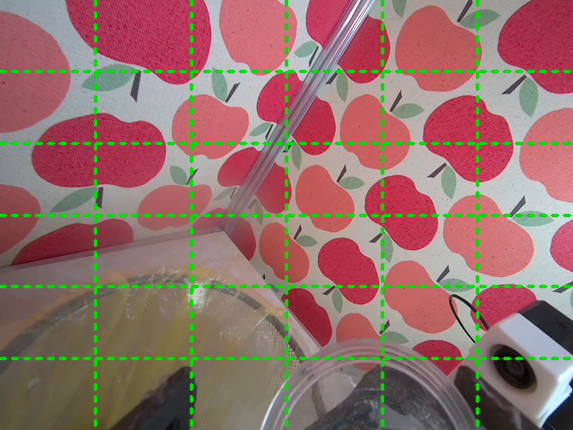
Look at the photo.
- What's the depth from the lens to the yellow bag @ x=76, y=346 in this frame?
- Around 7.0 inches.
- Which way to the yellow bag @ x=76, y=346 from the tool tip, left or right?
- Left.
